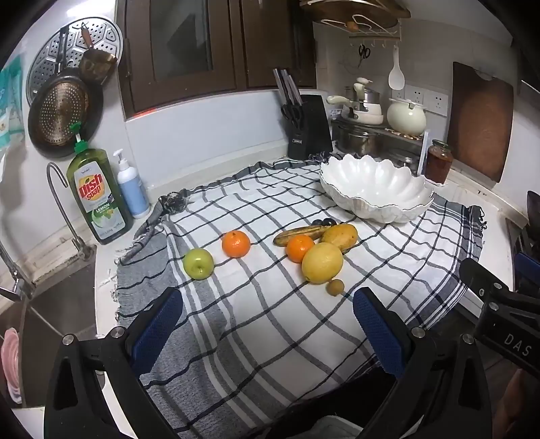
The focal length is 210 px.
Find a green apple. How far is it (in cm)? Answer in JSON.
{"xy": [198, 263], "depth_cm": 29.4}
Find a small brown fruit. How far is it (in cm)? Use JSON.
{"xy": [335, 287], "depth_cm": 26.8}
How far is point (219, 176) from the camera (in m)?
0.624
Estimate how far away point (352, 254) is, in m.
0.333
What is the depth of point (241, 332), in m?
0.239
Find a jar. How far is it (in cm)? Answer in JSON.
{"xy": [438, 161], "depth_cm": 49.8}
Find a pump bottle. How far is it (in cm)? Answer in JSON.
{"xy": [132, 189], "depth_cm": 42.6}
